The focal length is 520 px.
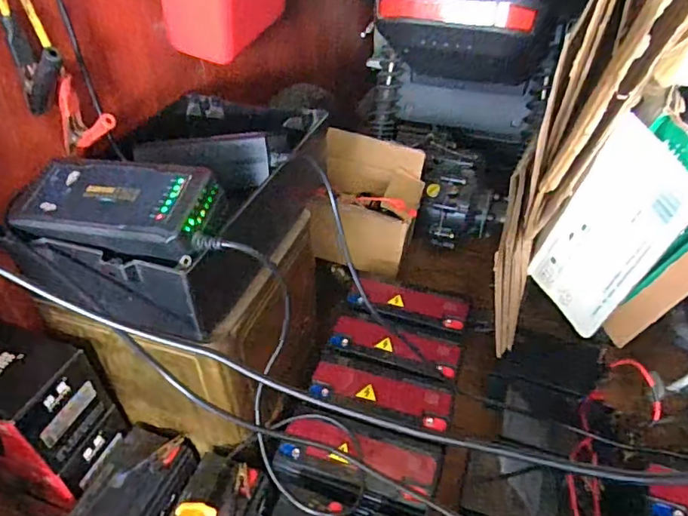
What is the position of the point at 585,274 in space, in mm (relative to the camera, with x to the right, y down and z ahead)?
(293, 21, 634)

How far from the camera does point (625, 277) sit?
579mm

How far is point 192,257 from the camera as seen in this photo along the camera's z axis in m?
0.437

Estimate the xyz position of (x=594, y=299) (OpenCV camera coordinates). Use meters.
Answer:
(0.300, 0.049, 0.625)

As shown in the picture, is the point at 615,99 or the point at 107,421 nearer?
the point at 615,99

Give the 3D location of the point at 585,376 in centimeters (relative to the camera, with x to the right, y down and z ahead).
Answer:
(32.9, 16.1, 71.2)

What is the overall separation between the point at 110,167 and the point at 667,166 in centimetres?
52.3

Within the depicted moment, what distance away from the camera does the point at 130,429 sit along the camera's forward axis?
0.616 m

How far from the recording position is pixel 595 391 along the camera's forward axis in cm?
71.7

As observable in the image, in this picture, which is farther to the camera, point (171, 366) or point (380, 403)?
point (380, 403)

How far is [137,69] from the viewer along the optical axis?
0.625m

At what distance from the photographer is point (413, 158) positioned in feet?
2.674

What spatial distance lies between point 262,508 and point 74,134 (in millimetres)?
449

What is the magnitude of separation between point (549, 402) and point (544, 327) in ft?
0.347

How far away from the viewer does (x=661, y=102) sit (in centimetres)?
53.8

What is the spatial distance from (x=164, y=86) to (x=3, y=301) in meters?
0.323

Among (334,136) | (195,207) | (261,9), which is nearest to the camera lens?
(195,207)

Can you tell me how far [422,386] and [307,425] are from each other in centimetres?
15.1

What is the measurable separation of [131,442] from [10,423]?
0.475ft

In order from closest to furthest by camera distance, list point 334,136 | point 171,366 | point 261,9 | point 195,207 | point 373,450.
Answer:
point 195,207 < point 171,366 < point 373,450 < point 261,9 < point 334,136

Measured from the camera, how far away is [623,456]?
62.5 centimetres

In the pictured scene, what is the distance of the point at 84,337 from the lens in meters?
0.542
